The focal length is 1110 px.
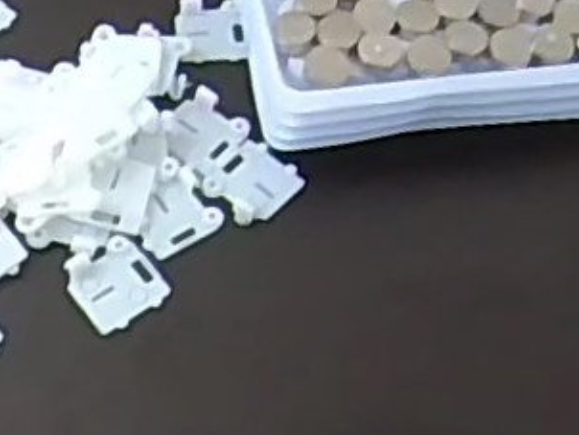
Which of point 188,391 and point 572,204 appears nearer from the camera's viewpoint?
point 188,391

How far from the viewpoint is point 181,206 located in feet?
0.929

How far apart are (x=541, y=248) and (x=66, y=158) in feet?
0.410

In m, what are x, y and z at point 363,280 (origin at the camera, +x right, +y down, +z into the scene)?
(0.019, 0.016, 0.280)

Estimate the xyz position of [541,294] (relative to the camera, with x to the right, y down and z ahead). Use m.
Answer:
(0.064, 0.019, 0.283)

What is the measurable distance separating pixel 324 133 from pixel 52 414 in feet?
0.321

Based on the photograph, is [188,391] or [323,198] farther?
[323,198]

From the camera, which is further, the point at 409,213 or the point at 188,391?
the point at 409,213

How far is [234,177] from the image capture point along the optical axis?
0.290 meters

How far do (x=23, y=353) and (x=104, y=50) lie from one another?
0.283 ft

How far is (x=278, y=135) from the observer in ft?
0.926

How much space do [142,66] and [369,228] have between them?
0.244 ft

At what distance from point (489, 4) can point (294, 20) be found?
0.053 meters

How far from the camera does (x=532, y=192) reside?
0.998 ft

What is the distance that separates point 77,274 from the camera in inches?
10.60

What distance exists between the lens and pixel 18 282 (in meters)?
0.267

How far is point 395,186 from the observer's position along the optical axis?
0.300m

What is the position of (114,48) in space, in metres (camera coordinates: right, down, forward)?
(-0.047, -0.045, 0.297)

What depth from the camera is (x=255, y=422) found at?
25.5 centimetres

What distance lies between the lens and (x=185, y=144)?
0.292 m

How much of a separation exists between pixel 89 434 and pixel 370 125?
4.15 inches
